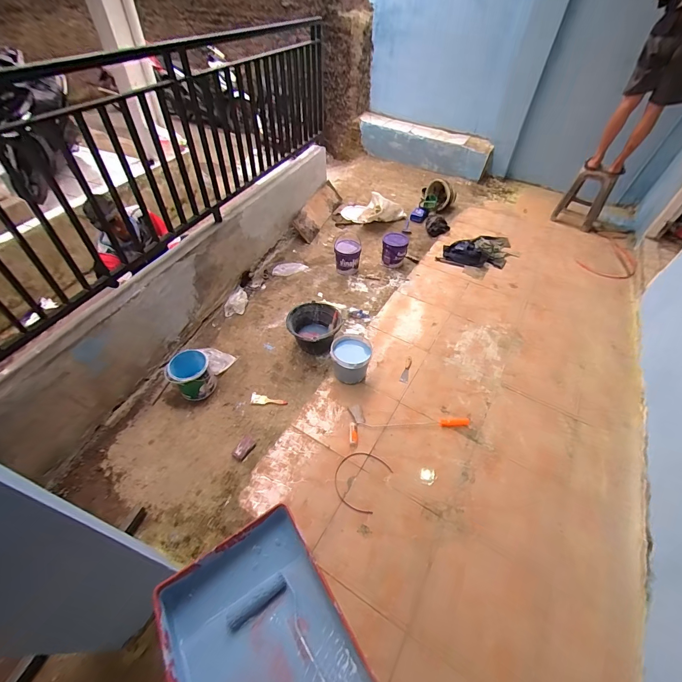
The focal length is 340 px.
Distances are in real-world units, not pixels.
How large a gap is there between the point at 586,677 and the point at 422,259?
7.616 feet

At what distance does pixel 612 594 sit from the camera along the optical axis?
1.221 meters

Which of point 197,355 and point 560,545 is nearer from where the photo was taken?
point 560,545

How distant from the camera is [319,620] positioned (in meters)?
0.606

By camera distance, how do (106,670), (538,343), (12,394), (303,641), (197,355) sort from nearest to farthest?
(303,641) < (106,670) < (12,394) < (197,355) < (538,343)

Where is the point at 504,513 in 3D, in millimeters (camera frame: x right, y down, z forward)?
(678, 713, 1394)

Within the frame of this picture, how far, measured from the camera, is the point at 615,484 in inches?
57.12

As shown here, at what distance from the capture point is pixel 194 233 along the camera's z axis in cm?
183.3

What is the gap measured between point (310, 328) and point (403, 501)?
1.051m

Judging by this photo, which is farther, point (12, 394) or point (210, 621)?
point (12, 394)

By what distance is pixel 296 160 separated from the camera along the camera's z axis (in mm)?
2525

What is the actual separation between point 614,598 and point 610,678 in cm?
23.7

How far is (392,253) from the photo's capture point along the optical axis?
2374 mm

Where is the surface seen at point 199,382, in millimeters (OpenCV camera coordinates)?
(-709, 206, 1686)

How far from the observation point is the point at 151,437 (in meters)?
1.687

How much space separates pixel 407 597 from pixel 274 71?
2.702 m

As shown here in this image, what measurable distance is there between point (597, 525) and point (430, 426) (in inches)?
28.95

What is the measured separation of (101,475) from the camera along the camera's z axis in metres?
1.556

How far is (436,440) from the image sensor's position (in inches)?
62.56

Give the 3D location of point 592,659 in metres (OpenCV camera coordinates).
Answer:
(0.832, 1.055, 1.117)

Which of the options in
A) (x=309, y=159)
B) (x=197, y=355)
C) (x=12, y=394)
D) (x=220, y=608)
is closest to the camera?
(x=220, y=608)

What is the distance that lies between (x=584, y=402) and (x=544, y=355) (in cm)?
33.6

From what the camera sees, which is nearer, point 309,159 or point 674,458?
point 674,458
